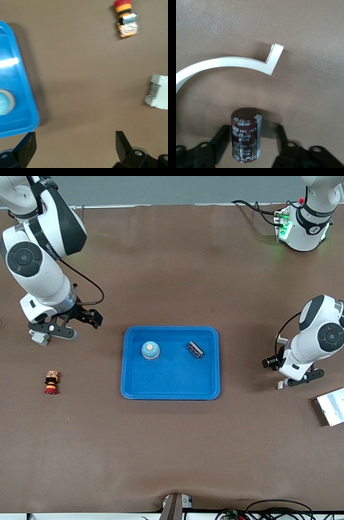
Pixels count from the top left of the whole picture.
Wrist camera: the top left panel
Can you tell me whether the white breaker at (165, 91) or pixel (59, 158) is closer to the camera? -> the white breaker at (165, 91)
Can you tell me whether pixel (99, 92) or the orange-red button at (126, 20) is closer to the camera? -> the orange-red button at (126, 20)
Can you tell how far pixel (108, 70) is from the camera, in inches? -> 13.2 in
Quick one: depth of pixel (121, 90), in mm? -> 344 mm
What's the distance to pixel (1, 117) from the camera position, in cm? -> 35.8 cm
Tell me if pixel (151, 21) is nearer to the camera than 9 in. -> no
